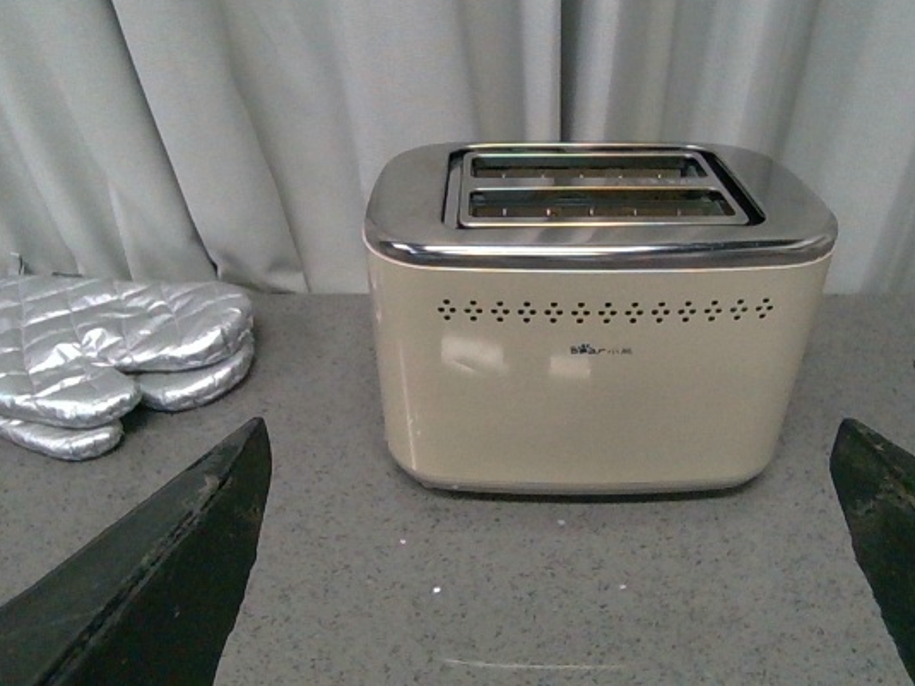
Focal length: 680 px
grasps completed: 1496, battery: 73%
<question>how far is the hand from the toaster near column 597, row 319 at the finger tips
A rough figure will do.</question>
<answer>~24cm</answer>
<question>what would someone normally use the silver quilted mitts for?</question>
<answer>They're used to protect your hands when handling hot things.</answer>
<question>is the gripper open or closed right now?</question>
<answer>The gripper is open.</answer>
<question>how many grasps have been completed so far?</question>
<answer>1496 grasps have been completed.</answer>
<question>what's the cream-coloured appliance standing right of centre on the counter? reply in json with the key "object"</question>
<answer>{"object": "toaster"}</answer>
